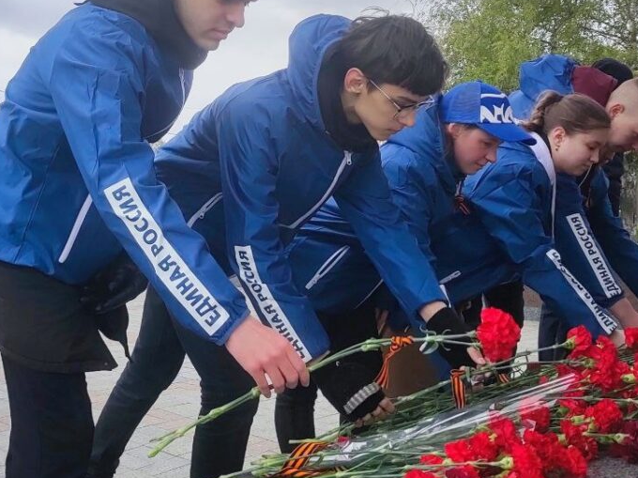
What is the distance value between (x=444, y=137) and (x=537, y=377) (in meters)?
1.05

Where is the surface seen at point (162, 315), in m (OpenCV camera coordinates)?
(-0.56, 0.27, 3.18)

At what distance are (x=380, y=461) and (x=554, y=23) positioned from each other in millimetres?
20211

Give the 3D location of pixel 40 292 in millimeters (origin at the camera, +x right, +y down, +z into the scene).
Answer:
(-692, 134, 2186)

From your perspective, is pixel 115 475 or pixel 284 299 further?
pixel 115 475

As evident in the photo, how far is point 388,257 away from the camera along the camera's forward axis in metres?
2.91

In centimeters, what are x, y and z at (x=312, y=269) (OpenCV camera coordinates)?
(-2, 11, 331)

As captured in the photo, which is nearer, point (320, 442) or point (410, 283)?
point (320, 442)

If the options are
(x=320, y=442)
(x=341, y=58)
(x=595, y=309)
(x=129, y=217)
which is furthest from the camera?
(x=595, y=309)

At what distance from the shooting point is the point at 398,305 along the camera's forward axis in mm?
3555

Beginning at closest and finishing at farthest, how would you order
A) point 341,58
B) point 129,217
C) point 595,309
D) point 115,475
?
point 129,217 → point 341,58 → point 595,309 → point 115,475

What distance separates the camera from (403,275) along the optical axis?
9.47 ft

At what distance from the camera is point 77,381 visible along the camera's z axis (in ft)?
7.44

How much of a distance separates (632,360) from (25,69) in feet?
6.83

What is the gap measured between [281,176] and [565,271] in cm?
130

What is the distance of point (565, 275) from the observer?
3431mm

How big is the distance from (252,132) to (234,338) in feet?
3.05

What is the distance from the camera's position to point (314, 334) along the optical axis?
257 centimetres

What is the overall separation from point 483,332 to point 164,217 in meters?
0.91

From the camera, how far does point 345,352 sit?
6.78 feet

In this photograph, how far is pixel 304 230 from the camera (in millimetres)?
3393

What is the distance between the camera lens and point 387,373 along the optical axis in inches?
95.5

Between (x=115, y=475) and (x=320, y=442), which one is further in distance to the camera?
(x=115, y=475)
